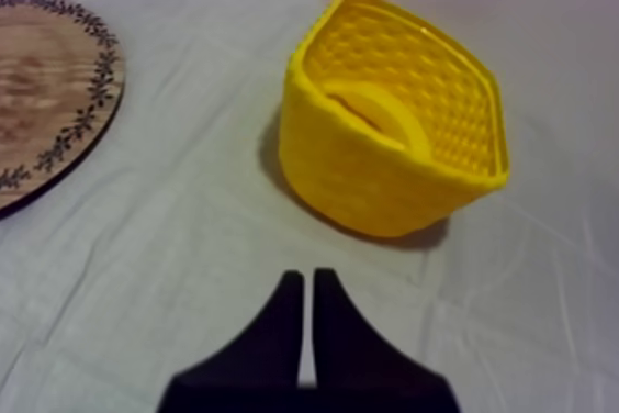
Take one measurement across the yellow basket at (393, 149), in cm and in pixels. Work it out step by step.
Actual span: about 15.7 cm
Edges: (290, 63), (488, 191)
Apparent span = sqrt((488 - 290)^2 + (191 - 63)^2) = 236 px
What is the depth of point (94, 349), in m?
0.218
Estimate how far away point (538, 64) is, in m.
0.525
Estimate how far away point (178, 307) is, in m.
0.256
